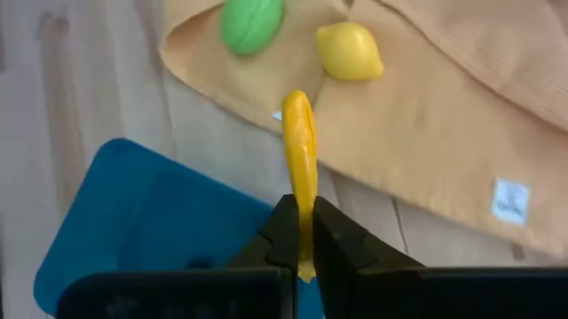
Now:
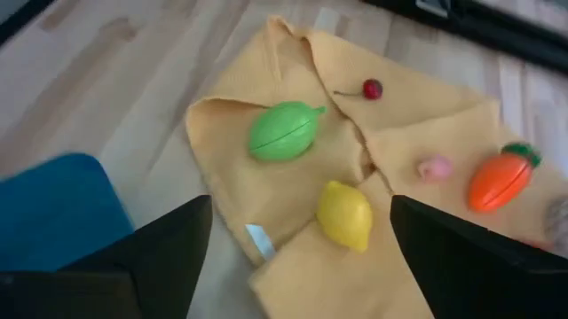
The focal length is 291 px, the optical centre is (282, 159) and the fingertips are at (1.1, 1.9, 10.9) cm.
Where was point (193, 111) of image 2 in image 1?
[166, 52]
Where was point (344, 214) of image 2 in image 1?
[347, 51]
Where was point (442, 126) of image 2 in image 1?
out of view
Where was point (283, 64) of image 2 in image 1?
out of view
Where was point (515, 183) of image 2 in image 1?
out of view
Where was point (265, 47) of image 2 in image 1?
out of view
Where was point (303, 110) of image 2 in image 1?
out of view
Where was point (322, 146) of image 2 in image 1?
[294, 6]
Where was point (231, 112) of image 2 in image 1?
[195, 31]
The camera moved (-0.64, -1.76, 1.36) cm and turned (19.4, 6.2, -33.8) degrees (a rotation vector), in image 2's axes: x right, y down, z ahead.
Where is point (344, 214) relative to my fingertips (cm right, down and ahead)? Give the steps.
Match in image 1: (347, 51)
Lens distortion: small, but the shift is too small to rely on once the turn is undone
Depth by eye ≈ 22.4 cm
Right of the camera = (x − centre x) × depth / focal length = (344 − 282) × 22.4 / 291 = 4.8 cm
Down from the camera = (y − centre y) × depth / focal length = (214 − 159) × 22.4 / 291 = 4.2 cm
From the fingertips = (right, down, depth) − fingertips = (4.8, 4.2, 22.4) − (1.1, 1.9, 10.9) = (3.7, 2.3, 11.5) cm
Between the fingers? no
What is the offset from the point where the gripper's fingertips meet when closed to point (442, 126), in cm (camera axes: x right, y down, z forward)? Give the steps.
Match in image 1: out of view, so can't triangulate
Depth by eye ≈ 31.2 cm
Right of the camera ≈ 17.3 cm
Down from the camera ≈ -3.6 cm
From the fingertips = (right, down, depth) − fingertips = (17.3, -3.6, 31.2) − (1.1, 1.9, 10.9) = (16.2, -5.5, 20.3) cm
Between the fingers? no
